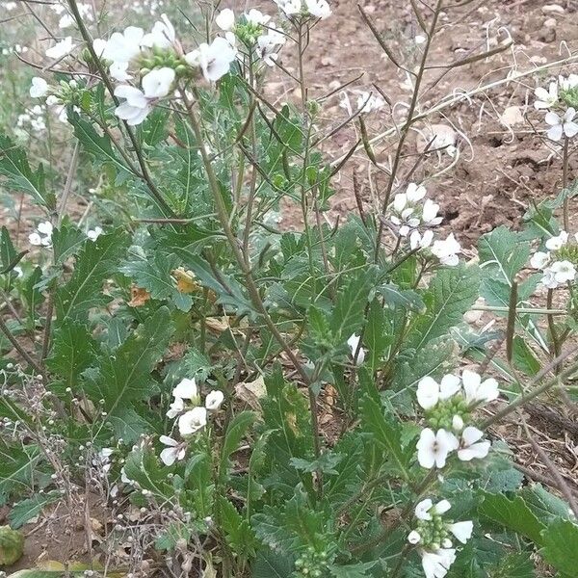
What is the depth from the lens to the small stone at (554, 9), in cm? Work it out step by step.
Edges: (542, 7), (564, 10)
Real size across the line of sight ≈ 4.0 cm
Size in the image = √((564 - 542)² + (10 - 7)²) = 22 px
Focal length ≈ 630 px
Distance = focal length · real size / size in the image = 630 · 4.0 / 22 = 114.5 cm
